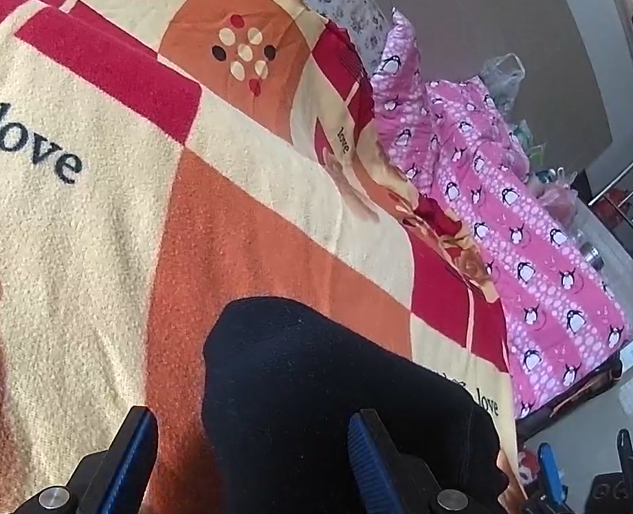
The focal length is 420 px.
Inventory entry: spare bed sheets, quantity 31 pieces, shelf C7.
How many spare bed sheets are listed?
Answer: The entry lists 31 pieces.
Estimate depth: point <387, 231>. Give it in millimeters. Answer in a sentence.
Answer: Its depth is about 386 millimeters.
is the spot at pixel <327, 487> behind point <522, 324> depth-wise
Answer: No
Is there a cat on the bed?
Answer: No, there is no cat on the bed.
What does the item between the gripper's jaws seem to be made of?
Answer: Soft fabric
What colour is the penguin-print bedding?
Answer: The penguin-print bedding is pink.
